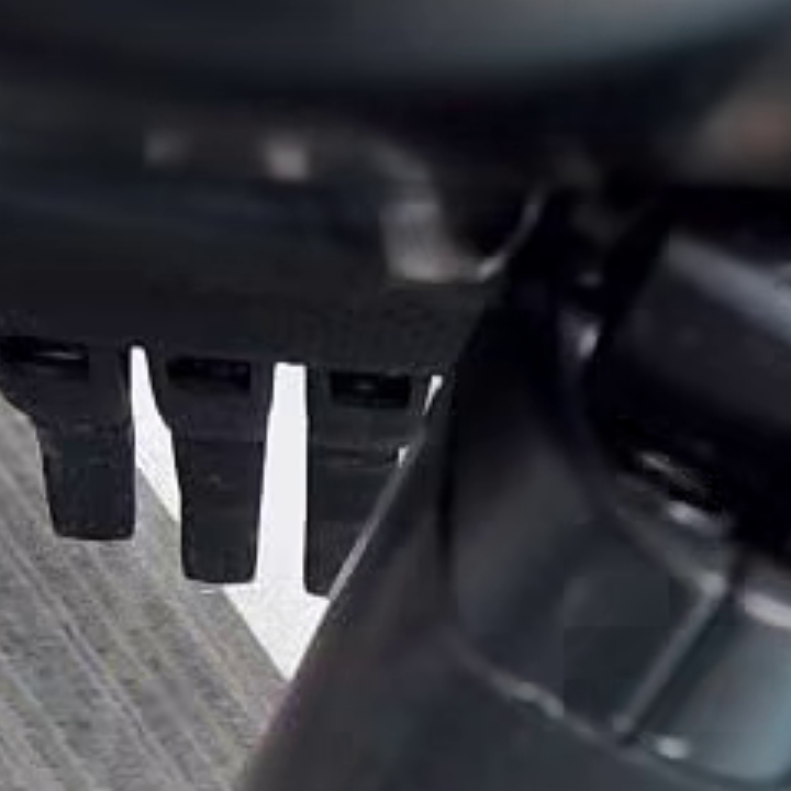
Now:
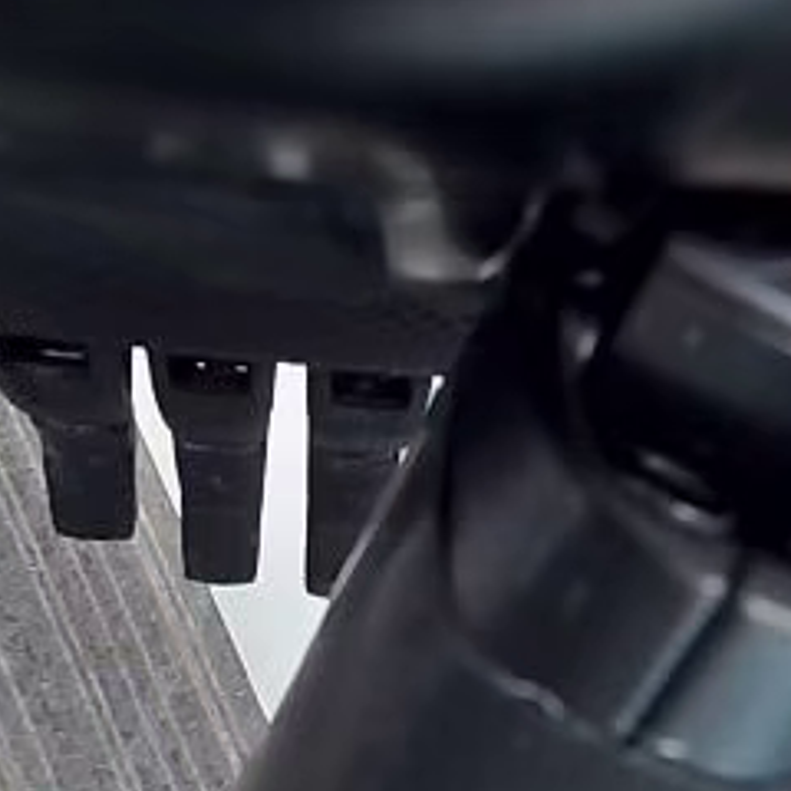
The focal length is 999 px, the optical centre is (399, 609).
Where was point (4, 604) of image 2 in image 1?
out of view
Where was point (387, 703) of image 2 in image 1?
on the gripper
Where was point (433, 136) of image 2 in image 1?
on the gripper
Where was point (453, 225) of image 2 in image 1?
on the gripper
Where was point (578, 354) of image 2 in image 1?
on the gripper
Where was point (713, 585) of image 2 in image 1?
on the gripper
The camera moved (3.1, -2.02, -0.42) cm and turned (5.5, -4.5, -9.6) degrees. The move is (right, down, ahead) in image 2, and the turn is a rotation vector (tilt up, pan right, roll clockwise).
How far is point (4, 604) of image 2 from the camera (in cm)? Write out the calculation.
Same point in image 1: out of view, so can't triangulate
Depth ≈ 63.4 cm
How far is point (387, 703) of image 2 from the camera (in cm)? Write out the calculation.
Same point in image 1: it moves with the camera, so can't triangulate
Depth ≈ 6.0 cm
